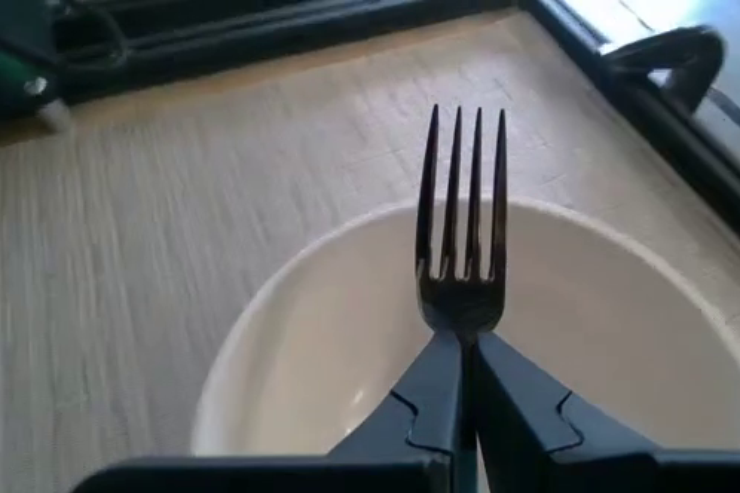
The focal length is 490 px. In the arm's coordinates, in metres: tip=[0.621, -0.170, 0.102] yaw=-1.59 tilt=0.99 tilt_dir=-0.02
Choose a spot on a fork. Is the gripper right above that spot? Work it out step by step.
Fork: pixel (461, 296)
Where the gripper would land: (448, 462)
Error right in the image ≈ -0.002 m
Error up in the image ≈ 0.012 m
Image right, in the arm's axes = (cos(yaw), sin(yaw)) = (cos(-1.59), sin(-1.59)) = (-0.019, -1.000)
Image up, in the arm's axes = (-sin(yaw), cos(yaw)) = (1.000, -0.019)
Move = error right × image right + error up × image up = -0.002 × (-0.019, -1.000) + 0.012 × (1.000, -0.019) = (0.012, 0.002) m
Goal = tip + move = (0.621, -0.170) + (0.012, 0.002) = (0.633, -0.168) m
Length of the move = √(0.012² + 0.002²) = 0.012 m
Lined up (within 0.02 m)? 0.012 < 0.02, so yes
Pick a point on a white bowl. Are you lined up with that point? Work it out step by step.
White bowl: pixel (612, 324)
Where the gripper would land: (448, 462)
Error right in the image ≈ 0.054 m
Error up in the image ≈ 0.033 m
Image right, in the arm's axes = (cos(yaw), sin(yaw)) = (cos(-1.59), sin(-1.59)) = (-0.019, -1.000)
Image up, in the arm's axes = (-sin(yaw), cos(yaw)) = (1.000, -0.019)
Move = error right × image right + error up × image up = 0.054 × (-0.019, -1.000) + 0.033 × (1.000, -0.019) = (0.032, -0.055) m
Goal = tip + move = (0.621, -0.170) + (0.032, -0.055) = (0.653, -0.225) m
Length of the move = √(0.032² + (-0.055)²) = 0.064 m
Lined up (within 0.02 m)? 0.064 ≥ 0.02, so no
